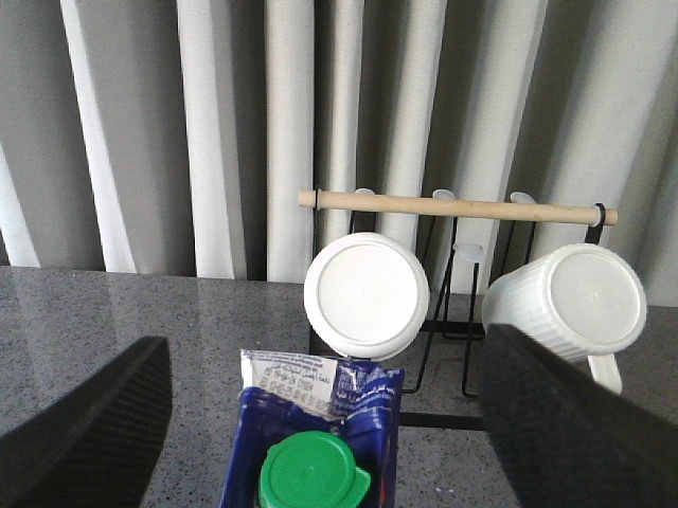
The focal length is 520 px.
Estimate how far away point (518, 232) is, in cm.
52.9
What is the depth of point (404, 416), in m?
0.443
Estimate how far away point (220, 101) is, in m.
0.515
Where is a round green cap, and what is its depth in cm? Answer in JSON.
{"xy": [315, 474], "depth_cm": 17.2}
